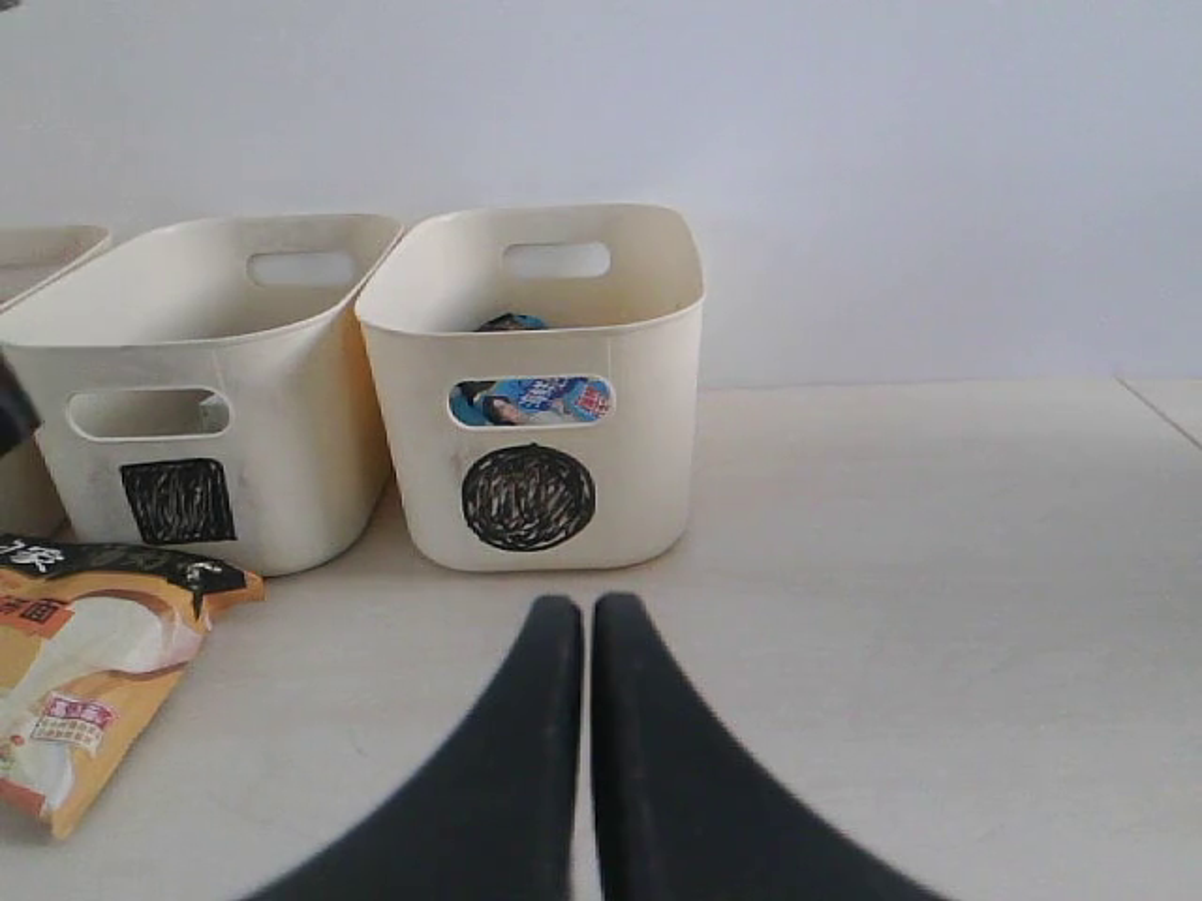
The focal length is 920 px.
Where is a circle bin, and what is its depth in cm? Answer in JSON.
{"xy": [620, 470], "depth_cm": 47.2}
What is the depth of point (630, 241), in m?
0.642
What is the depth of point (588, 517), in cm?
48.3
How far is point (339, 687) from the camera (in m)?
0.432
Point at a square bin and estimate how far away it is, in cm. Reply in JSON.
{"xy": [284, 488], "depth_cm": 48.5}
